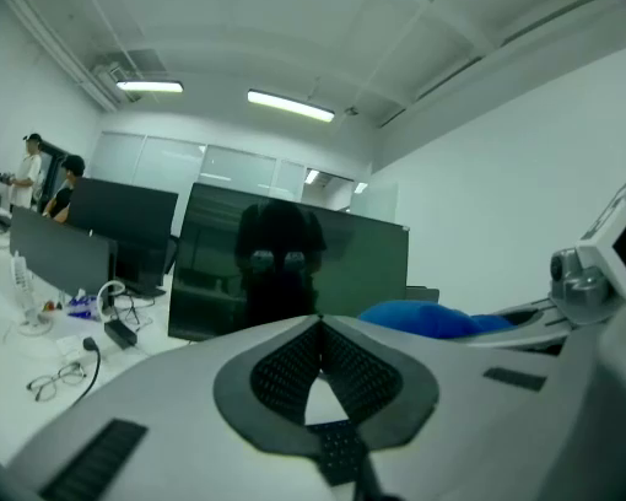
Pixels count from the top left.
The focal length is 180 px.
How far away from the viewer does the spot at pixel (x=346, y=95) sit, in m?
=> 2.37 m
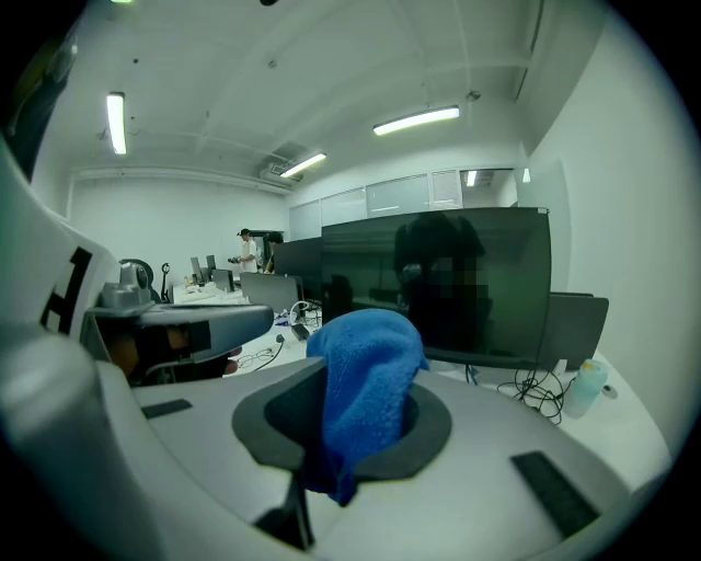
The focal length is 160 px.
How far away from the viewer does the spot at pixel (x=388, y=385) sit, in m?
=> 0.07 m
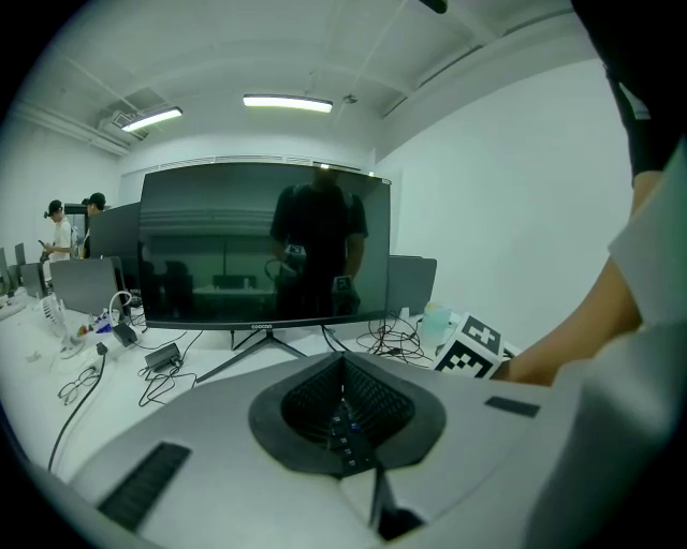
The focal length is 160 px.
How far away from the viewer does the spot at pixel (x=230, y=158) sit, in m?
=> 2.02 m
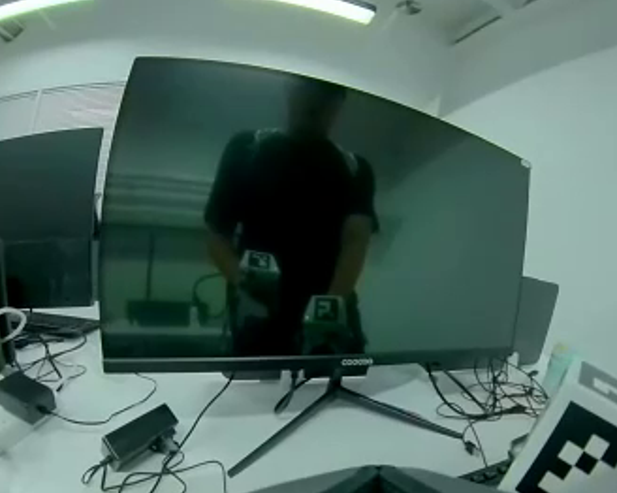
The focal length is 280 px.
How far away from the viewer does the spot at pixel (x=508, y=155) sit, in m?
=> 0.42 m
